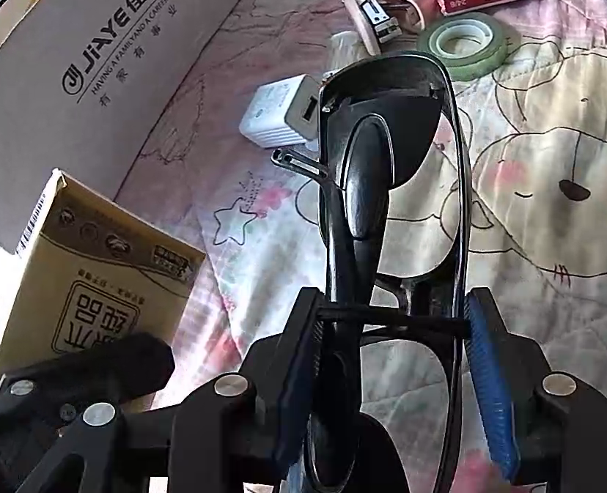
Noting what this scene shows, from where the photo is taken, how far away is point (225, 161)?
24.6 cm

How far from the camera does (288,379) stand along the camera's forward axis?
0.286 ft

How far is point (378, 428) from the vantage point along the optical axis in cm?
11.0

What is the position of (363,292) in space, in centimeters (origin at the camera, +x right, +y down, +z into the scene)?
(1.4, 1.1, 10.9)

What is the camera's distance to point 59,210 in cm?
11.0

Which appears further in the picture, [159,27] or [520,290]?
[159,27]

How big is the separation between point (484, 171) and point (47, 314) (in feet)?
0.550

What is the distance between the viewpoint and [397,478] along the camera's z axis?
0.105 meters

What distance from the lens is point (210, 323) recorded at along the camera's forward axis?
7.93 inches

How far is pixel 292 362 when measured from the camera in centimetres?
9.2

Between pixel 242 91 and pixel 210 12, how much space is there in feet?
0.320

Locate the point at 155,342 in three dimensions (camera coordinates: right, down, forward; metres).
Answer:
(-0.045, 0.029, 0.129)

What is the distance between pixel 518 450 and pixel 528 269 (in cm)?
10.0

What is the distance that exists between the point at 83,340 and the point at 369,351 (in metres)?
0.100

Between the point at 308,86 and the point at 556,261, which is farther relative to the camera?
the point at 308,86

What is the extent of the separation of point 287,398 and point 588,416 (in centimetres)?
5.5

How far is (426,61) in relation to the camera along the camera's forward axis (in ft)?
0.392

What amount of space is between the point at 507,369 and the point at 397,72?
0.292 feet

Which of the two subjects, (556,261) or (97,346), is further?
(556,261)

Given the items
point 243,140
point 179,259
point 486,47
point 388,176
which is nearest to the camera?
point 388,176

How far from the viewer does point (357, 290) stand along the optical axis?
0.109 metres

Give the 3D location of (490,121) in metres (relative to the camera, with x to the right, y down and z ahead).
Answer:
(0.082, -0.054, 0.181)

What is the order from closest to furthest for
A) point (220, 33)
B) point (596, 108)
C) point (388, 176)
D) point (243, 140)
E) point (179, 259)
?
point (388, 176) → point (179, 259) → point (596, 108) → point (243, 140) → point (220, 33)
